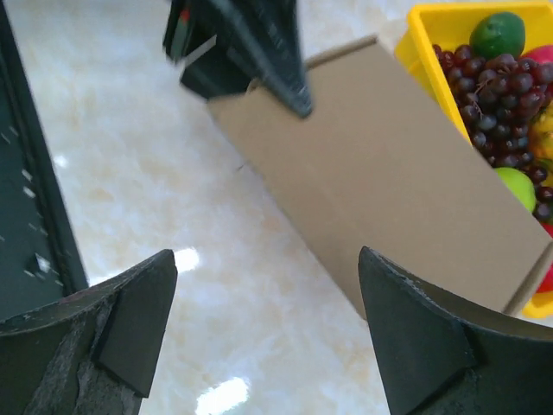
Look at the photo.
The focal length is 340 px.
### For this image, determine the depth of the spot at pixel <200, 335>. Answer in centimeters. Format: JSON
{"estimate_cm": 31.0}

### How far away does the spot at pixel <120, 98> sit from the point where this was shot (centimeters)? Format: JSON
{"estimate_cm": 34.1}

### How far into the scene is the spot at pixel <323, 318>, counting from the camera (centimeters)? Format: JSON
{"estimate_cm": 34.3}

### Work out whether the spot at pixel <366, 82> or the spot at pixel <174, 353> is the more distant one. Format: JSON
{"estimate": "spot at pixel <174, 353>"}

